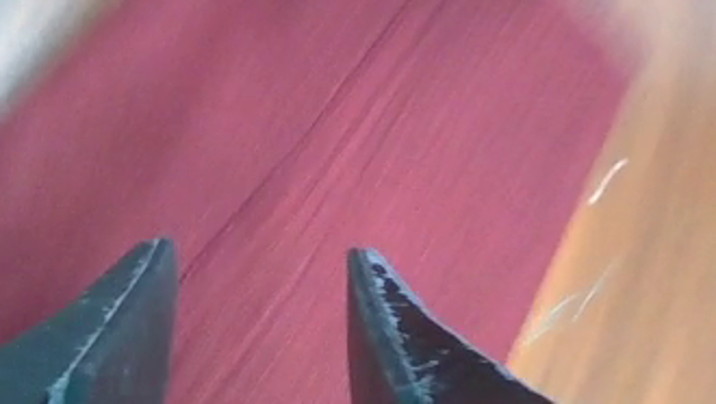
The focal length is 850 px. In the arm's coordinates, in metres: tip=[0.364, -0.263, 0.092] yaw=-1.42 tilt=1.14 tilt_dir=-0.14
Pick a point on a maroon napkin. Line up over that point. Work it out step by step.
Maroon napkin: pixel (337, 72)
Spot straight below the gripper: (102, 278)
Offset right in the image ≈ 0.073 m
Offset up in the image ≈ 0.065 m
Image right, in the arm's axes = (cos(yaw), sin(yaw)) = (cos(-1.42), sin(-1.42)) = (0.150, -0.989)
Image up, in the arm's axes = (-sin(yaw), cos(yaw)) = (0.989, 0.150)
Move = offset right * image right + offset up * image up = 0.073 * (0.150, -0.989) + 0.065 * (0.989, 0.150) = (0.075, -0.062) m
New position = tip + move = (0.364, -0.263) + (0.075, -0.062) = (0.439, -0.325) m
Length of the move = sqrt(0.075^2 + (-0.062)^2) = 0.097 m
Lined up already (within 0.02 m)? 0.097 >= 0.02, so no
